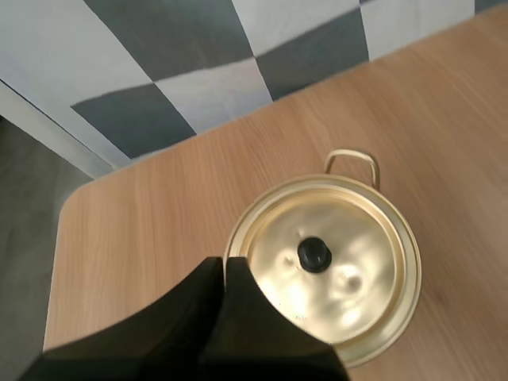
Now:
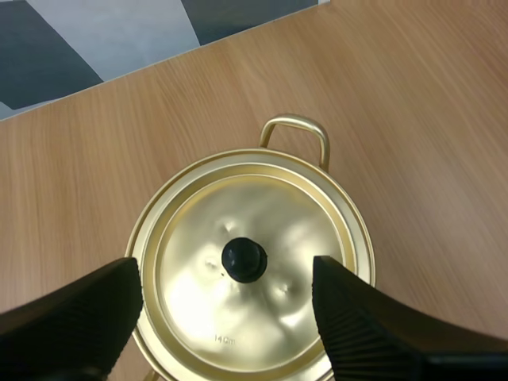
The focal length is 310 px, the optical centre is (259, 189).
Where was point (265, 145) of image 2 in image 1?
[328, 173]
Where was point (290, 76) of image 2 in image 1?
[347, 120]
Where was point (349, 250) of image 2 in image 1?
[399, 252]
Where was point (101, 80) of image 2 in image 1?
[195, 133]
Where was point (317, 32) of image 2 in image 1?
[369, 83]
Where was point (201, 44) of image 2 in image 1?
[273, 100]
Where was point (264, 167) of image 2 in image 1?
[328, 190]
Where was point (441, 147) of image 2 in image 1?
[488, 170]
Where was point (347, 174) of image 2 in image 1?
[400, 196]
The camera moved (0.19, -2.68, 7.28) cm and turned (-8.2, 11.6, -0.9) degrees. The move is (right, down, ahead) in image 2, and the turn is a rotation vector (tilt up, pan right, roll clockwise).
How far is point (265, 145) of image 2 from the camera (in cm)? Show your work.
Match in image 1: (328, 173)
Lens distortion: small
With the camera's turn undone = (328, 173) rotated by (8.2, -11.6, 0.9) degrees = (265, 129)
Disparity in y = 129 − 145 = -16 px
Pixels from centre = 129 − 189 = -60 px
Depth = (focal length × move down − pixels from centre × move ahead) ÷ disparity = (310 × (-2.68) − (-60) × 7.28) ÷ (-16) = (-830.8 − (-436.8)) ÷ (-16) = -394 ÷ (-16) = 24.6 cm
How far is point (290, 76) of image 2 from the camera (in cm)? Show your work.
Match in image 1: (347, 120)
Lens distortion: small
With the camera's turn undone = (347, 120) rotated by (8.2, -11.6, 0.9) degrees = (286, 76)
Disparity in x = 286 − 290 = -4 px, too small to triangulate
Estimated depth ≈ 34.7 cm
